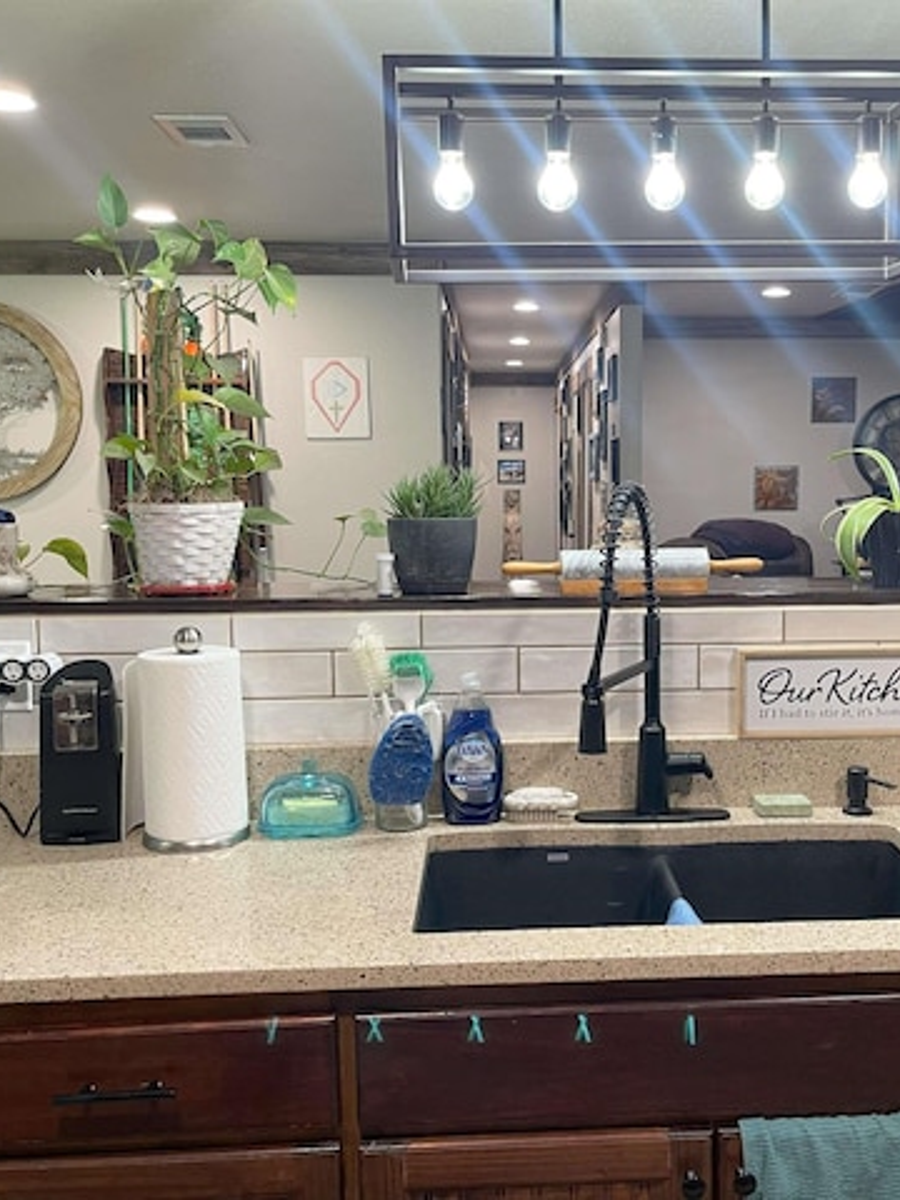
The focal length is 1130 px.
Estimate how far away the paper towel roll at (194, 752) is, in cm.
158.9
